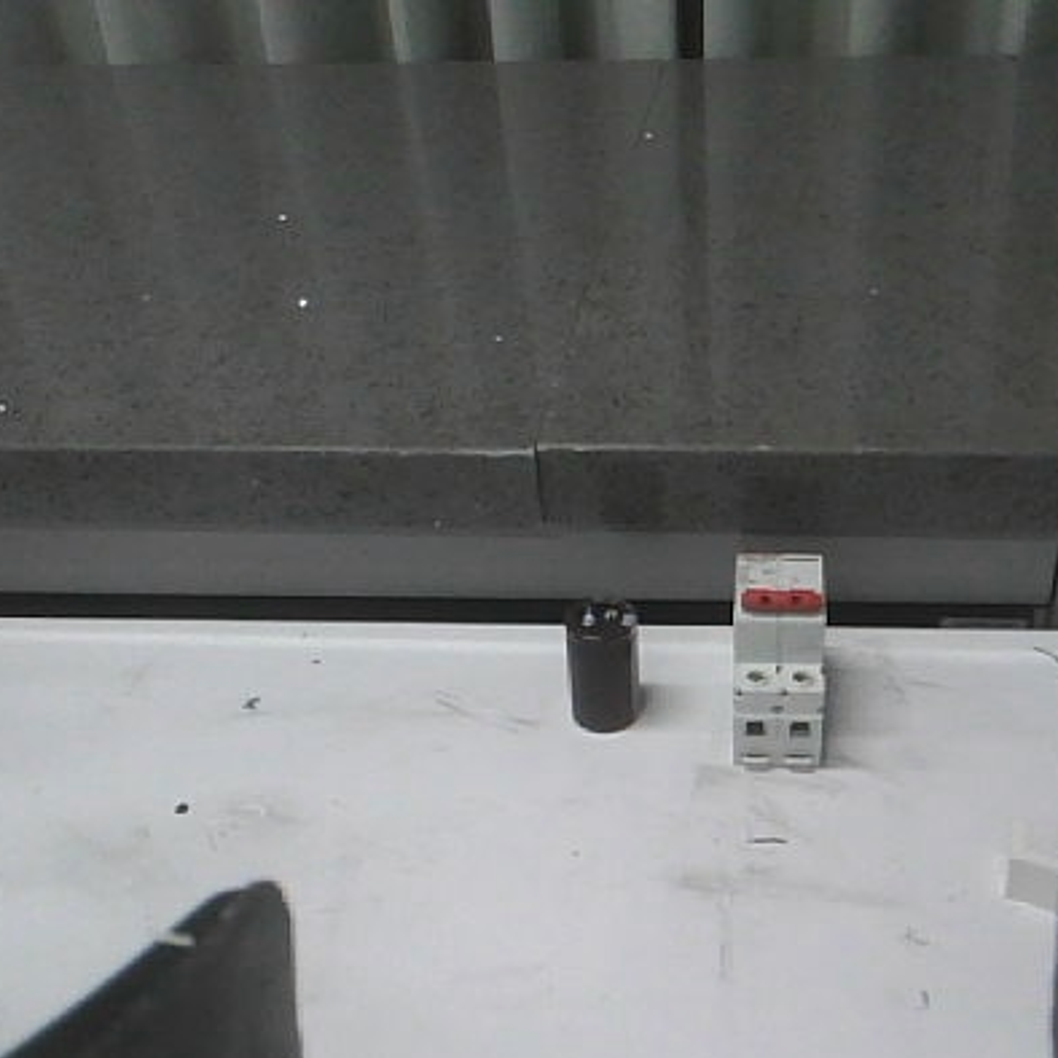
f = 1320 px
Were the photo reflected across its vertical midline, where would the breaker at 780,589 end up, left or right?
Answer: Left.
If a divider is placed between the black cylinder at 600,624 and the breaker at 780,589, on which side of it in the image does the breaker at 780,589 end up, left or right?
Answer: Right.
